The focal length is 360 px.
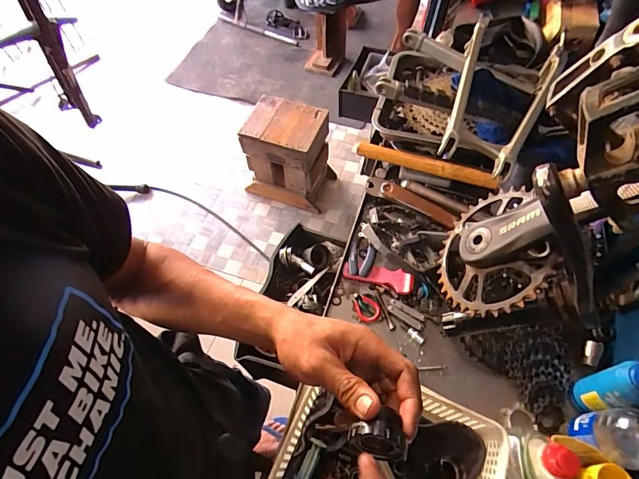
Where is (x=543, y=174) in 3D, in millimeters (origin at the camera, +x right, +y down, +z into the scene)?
(130, -38, 212)

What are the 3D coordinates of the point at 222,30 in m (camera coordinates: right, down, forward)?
(-0.647, -1.388, 2.419)

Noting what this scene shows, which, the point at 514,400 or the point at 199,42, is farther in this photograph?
the point at 199,42

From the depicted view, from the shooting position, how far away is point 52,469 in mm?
211

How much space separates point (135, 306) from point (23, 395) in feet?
0.74

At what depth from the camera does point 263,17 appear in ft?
8.28

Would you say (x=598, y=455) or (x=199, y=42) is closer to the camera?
(x=598, y=455)

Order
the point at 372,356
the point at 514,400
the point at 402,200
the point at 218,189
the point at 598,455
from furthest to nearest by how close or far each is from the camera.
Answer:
1. the point at 218,189
2. the point at 402,200
3. the point at 514,400
4. the point at 598,455
5. the point at 372,356

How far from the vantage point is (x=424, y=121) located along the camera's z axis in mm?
717

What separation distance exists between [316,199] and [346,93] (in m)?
0.56

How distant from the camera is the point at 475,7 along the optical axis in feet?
3.55

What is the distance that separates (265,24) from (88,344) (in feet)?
8.94

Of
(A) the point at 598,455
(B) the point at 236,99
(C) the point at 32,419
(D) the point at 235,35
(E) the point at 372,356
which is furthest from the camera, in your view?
(D) the point at 235,35

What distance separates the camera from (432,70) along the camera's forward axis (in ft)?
2.70

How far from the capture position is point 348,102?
134.9cm

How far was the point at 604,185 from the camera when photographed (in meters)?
0.20

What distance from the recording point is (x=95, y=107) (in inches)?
93.02

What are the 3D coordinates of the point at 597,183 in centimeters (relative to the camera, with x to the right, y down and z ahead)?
(15.5, -3.1, 20.3)

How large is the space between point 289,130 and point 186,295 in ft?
3.84

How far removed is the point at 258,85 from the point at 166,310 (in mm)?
2088

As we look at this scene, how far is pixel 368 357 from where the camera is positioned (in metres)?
0.30

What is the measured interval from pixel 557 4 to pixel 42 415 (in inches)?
50.14

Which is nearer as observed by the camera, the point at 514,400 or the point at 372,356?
the point at 372,356
